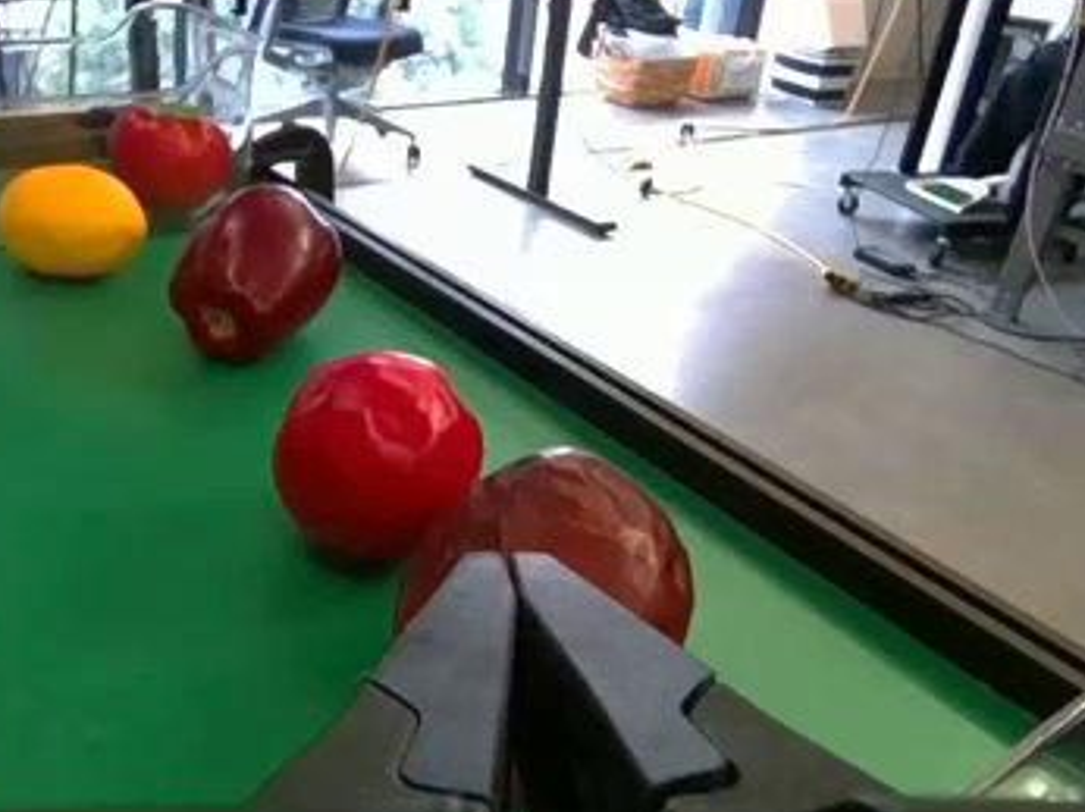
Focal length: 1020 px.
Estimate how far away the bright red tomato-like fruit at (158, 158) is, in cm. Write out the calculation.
Physical size ≈ 6.8 cm
Edges: (111, 158), (230, 158)
Size in the image = 230 − 111 = 119 px
Distance = focal length × physical size / size in the image = 1020 × 6.8 / 119 = 58.3 cm
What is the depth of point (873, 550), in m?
0.354
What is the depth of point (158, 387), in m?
0.440
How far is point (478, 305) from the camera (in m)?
0.514
